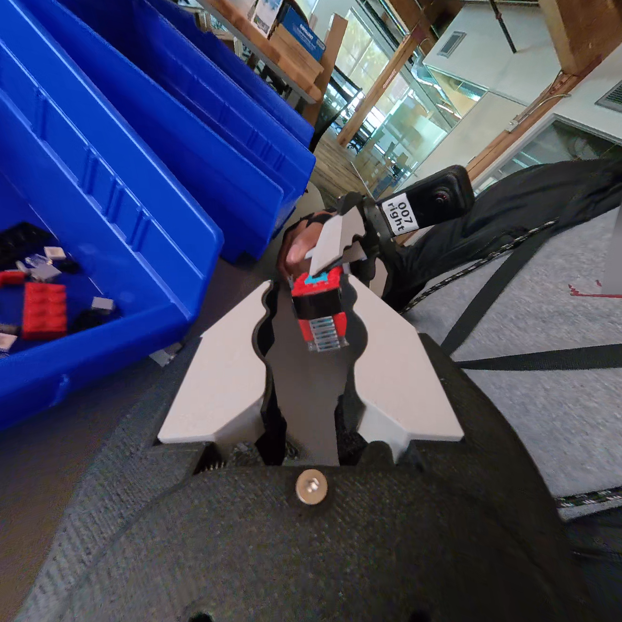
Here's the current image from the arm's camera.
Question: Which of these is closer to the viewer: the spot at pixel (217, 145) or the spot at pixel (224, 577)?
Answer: spot at pixel (224, 577)

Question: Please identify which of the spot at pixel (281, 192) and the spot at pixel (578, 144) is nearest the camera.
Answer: spot at pixel (281, 192)

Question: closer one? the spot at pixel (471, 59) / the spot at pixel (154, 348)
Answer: spot at pixel (154, 348)

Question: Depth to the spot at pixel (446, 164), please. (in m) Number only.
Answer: 4.217

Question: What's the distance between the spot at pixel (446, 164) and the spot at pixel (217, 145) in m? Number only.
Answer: 5.120

